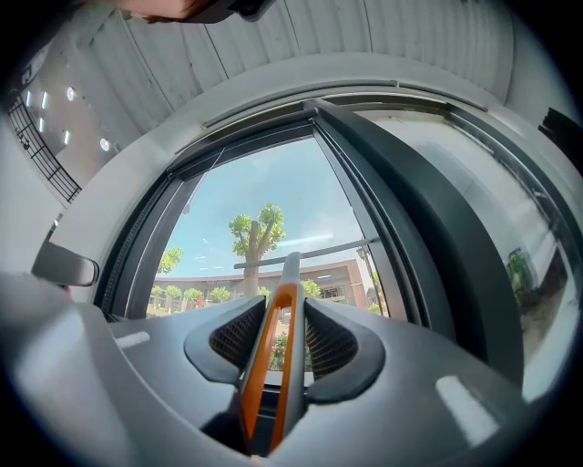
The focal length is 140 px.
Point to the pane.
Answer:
(263, 200)

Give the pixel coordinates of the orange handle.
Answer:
(277,341)

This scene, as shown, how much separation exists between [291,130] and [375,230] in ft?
1.70

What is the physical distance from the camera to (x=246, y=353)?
0.232ft

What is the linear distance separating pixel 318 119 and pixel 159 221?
82.9cm

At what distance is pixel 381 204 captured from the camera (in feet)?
0.56

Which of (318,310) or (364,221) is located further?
(364,221)

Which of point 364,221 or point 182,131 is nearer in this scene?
point 364,221

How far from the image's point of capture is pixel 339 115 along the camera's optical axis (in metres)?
0.34

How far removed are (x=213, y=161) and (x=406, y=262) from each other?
2.480 feet

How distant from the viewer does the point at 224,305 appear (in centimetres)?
7.7

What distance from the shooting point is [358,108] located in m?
0.88

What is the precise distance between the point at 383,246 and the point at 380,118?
1463 mm

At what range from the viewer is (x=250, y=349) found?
75 mm

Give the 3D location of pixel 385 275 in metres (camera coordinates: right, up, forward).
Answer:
(0.140, -0.066, 0.168)

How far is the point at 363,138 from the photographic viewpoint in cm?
23.4

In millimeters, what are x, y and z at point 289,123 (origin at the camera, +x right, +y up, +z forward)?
(5, 441, 488)

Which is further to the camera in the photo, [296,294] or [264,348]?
[296,294]

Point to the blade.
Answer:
(305, 254)

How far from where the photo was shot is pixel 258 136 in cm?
50.8
